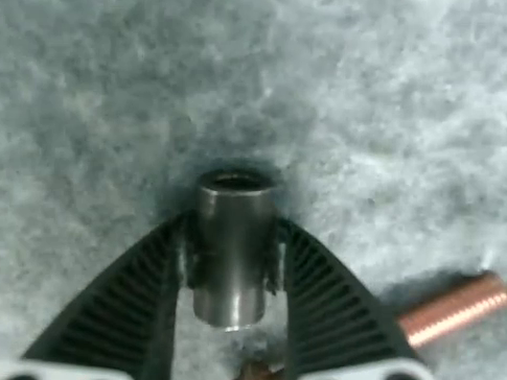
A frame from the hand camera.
(1) Planning a pinch grasp on the dark sleeve @ (234,256): how wide is it?
A. 5.0 centimetres
B. 10.3 centimetres
C. 1.2 centimetres
D. 2.4 centimetres
Solution: D
(2) Find the distance between the dark sleeve @ (234,256) and the camera.
A. 10.8 centimetres
B. 3.5 centimetres
C. 6.2 centimetres
D. 19.1 centimetres
Solution: A
(3) Distance of the copper bolt @ (453,309) from the lens?
A. 23.7 centimetres
B. 12.0 centimetres
Solution: B
